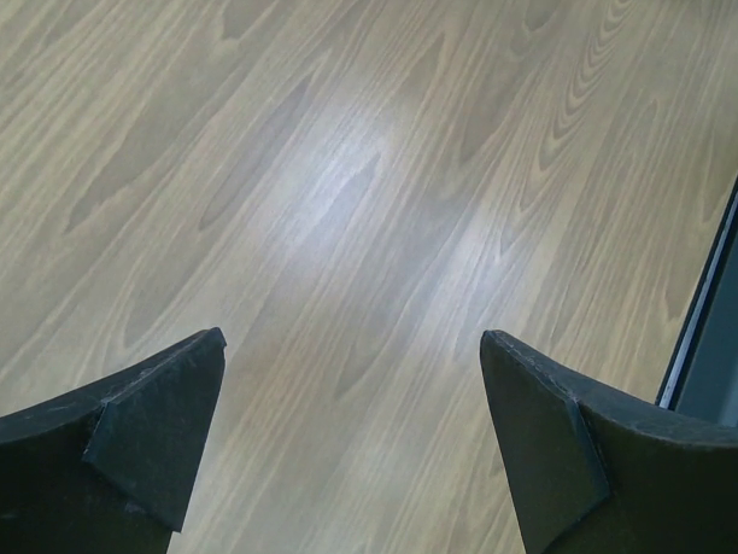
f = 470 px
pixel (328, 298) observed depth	35 cm
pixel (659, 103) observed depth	46 cm
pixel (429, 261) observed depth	38 cm
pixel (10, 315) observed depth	31 cm
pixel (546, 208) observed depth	41 cm
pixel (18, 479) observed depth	6 cm
